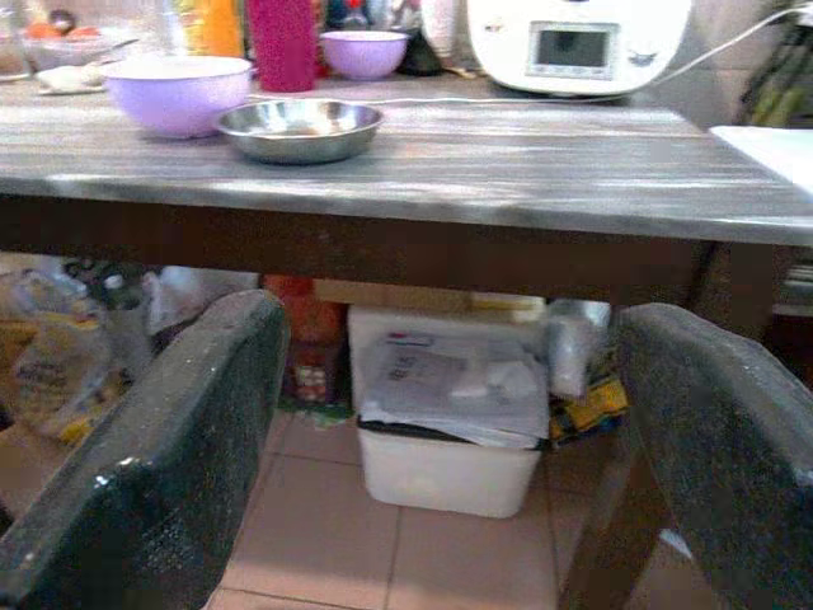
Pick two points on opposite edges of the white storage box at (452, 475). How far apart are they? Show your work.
Physical span ≈ 28.5 cm
Opposite edges: (364, 461), (527, 487)
Apparent span = sqrt((527 - 364)^2 + (487 - 461)^2) = 165 px
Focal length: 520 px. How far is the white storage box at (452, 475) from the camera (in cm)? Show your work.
Distance from the camera = focal length * physical span / apparent span = 520 * 28.5 / 165 = 89.8 cm
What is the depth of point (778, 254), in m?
0.391
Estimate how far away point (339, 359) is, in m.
1.114
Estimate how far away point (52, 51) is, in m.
0.768
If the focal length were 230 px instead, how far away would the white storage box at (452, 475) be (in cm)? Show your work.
Distance from the camera = focal length * physical span / apparent span = 230 * 28.5 / 165 = 39.7 cm
